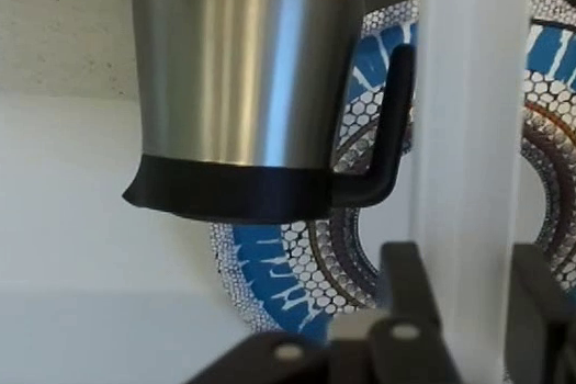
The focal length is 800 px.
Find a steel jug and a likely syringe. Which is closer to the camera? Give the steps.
Steel jug: at (234, 58), depth ≈ 47.7 cm
Likely syringe: at (475, 81), depth ≈ 15.9 cm
Compare the depths: 15.9 < 47.7
Answer: likely syringe
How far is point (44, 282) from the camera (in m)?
0.722
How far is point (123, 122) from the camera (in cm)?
71.2
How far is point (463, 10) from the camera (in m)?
0.156
